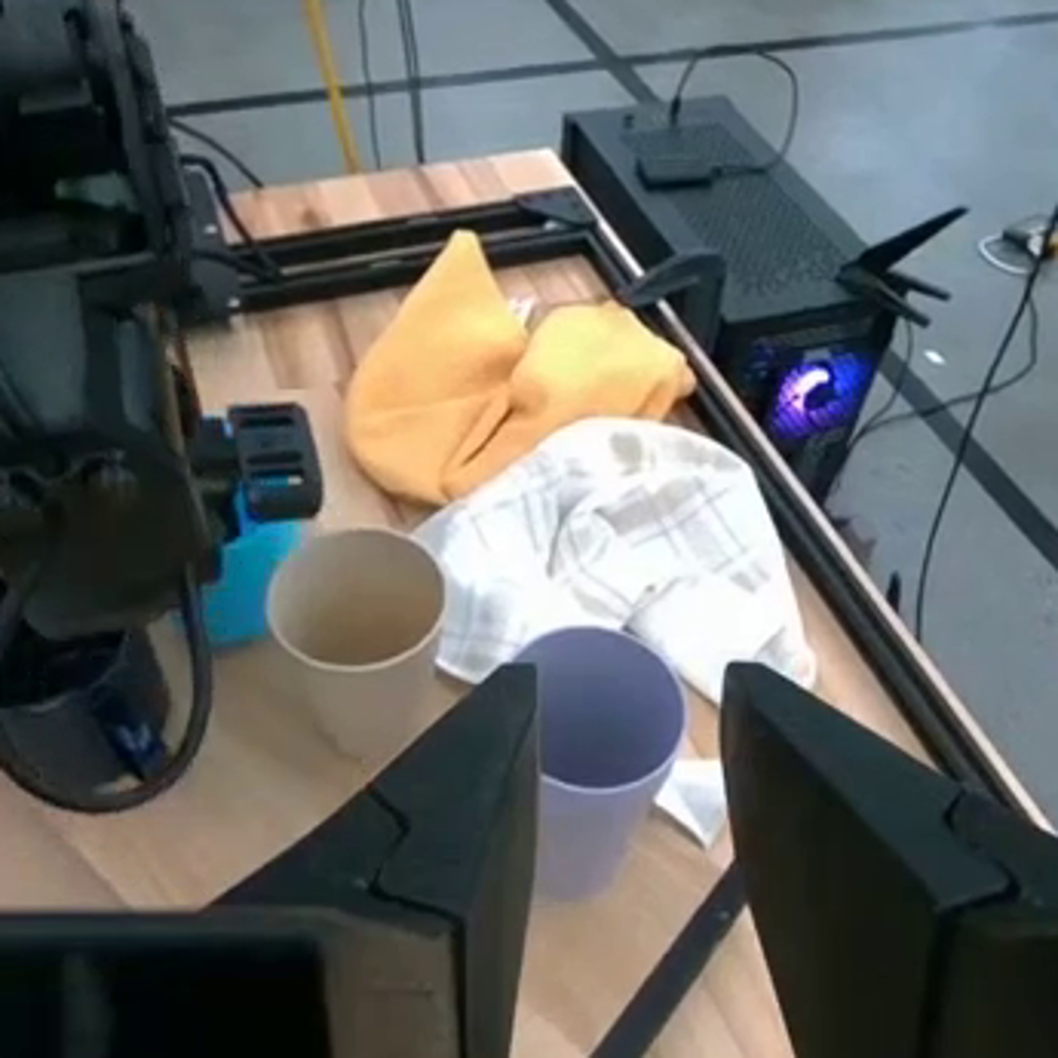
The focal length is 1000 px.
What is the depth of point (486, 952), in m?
0.068
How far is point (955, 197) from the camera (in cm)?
272.2
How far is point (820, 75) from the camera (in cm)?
316.7
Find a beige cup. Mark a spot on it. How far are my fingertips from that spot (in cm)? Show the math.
Where the fingertips would meet: pixel (647, 703), depth ≈ 10.9 cm
Beige cup: pixel (351, 621), depth ≈ 49.9 cm
Ahead = object depth - fingertip depth = 49.9 - 10.9 = 39.0 cm
Right of the fingertips ≈ -11.0 cm
Down from the fingertips ≈ 2.5 cm
Straight-line distance = √(ahead² + right² + down²) = √(39.0² + (-11.0)² + 2.5²) = 40.6 cm
